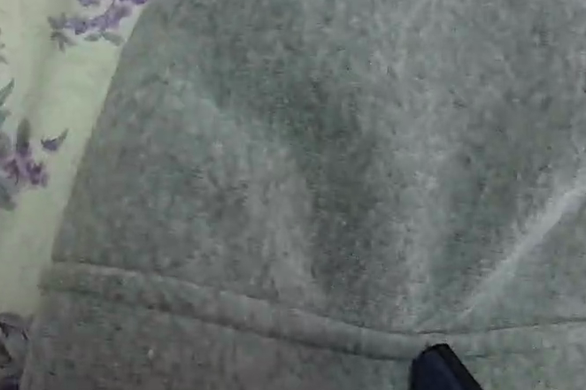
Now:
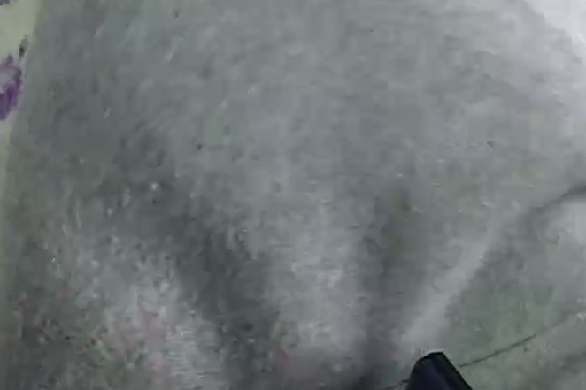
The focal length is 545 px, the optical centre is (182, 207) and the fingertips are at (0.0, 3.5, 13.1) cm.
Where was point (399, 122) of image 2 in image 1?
[504, 51]
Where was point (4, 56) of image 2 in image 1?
out of view
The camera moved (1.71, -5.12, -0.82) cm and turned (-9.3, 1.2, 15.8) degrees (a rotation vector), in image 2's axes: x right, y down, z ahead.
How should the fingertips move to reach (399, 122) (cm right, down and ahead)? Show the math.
In image 1: (504, 51)
Lens distortion: too large to triangulate
Estimated depth ≈ 11.2 cm
Right of the camera ≈ 4.8 cm
Down from the camera ≈ -1.9 cm
From the fingertips = (right, down, depth) - fingertips = (4.8, -1.9, 11.2) - (0.0, 3.5, 13.1) = (4.8, -5.4, -1.9) cm
Between the fingers? no
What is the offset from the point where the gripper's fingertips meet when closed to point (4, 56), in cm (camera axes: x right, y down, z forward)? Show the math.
In image 1: out of view, so can't triangulate
Estimated depth ≈ 15.1 cm
Right of the camera ≈ -5.3 cm
Down from the camera ≈ -4.5 cm
From the fingertips = (right, down, depth) - fingertips = (-5.3, -4.5, 15.1) - (0.0, 3.5, 13.1) = (-5.3, -8.0, 2.0) cm
Between the fingers? no
